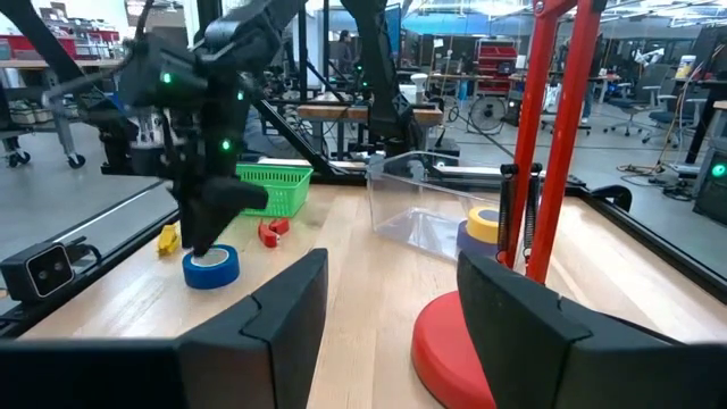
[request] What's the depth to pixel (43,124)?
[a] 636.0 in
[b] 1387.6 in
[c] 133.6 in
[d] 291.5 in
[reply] c
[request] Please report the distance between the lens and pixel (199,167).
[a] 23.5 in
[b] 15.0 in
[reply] b
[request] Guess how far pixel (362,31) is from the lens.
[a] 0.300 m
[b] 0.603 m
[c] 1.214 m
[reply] b
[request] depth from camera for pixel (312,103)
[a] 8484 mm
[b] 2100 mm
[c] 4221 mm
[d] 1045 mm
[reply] b
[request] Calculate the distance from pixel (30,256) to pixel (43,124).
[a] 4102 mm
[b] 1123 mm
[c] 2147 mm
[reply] a
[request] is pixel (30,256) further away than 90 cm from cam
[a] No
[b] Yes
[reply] a
